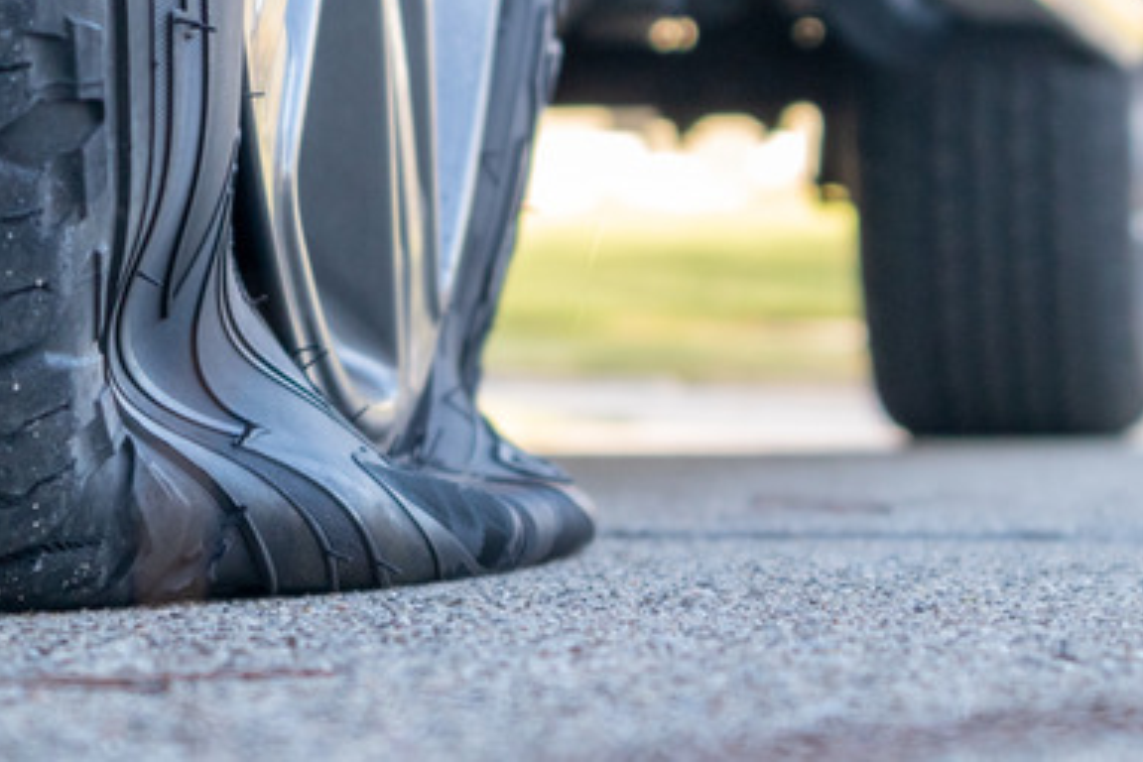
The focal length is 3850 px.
Input: For the log: distance between the point at (x=334, y=180) and the wheel at (x=1013, y=236)? Report lengths in feet. Roughly is fine. Just the number.
Output: 5
Input: I need to know which of the point at (x=254, y=483) and the wheel at (x=1013, y=236) is farther from the camera.
Output: wheel at (x=1013, y=236)
Input: Guess how far the point at (x=126, y=561) is from the lens. Report lengths in feet. Roughly is fine. Just the number.
Output: 6
Input: What's the camera depth reading for the point at (x=334, y=180)? Report lengths in feet. Roughly is fine. Just the number.
Output: 7
Input: Please tell me the depth of the point at (x=144, y=308) as seen from the camera. Report lengths in feet. Roughly is fine. Just the number.
Output: 6
